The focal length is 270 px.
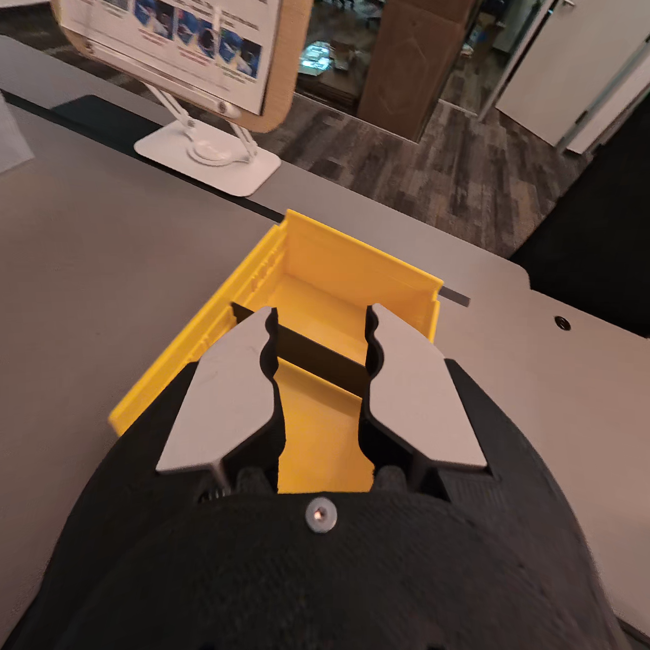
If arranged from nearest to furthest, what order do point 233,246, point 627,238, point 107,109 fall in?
point 233,246
point 107,109
point 627,238

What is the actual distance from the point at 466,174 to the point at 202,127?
2.411 meters

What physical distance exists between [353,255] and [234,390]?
29.7cm

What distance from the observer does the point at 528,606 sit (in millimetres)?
40

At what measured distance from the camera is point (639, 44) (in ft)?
7.828

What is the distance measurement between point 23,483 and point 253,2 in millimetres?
536

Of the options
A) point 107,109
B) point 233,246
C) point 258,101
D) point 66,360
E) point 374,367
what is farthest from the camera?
point 107,109

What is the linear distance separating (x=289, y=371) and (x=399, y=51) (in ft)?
8.781

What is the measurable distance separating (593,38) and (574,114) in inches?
22.78

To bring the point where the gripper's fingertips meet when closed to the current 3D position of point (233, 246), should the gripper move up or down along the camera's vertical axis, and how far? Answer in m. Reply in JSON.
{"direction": "up", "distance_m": 0.116}

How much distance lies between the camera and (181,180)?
0.472 m

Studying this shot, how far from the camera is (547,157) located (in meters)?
2.889

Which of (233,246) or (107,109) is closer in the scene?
(233,246)

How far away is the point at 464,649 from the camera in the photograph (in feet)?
0.120

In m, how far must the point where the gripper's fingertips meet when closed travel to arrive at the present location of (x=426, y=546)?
0.110

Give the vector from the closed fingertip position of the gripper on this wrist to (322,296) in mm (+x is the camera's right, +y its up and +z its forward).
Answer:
(-3, 37, 262)

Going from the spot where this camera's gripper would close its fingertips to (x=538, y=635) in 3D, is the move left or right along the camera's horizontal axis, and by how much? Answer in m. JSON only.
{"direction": "right", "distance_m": 0.031}

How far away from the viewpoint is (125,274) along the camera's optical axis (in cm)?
35.9

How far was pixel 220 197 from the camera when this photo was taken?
472mm

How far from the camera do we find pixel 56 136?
45.9cm

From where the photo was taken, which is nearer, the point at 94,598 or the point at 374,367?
the point at 94,598

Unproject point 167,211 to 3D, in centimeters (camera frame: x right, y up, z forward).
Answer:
(-24.9, 18.0, 43.0)

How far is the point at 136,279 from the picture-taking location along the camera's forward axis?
0.358m

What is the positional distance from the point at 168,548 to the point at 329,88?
3.095 meters

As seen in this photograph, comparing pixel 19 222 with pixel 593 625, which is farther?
pixel 19 222

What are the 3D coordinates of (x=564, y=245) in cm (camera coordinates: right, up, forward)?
(54.8, 18.1, 62.3)

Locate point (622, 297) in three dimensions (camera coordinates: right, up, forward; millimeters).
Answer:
(731, 67, 671)
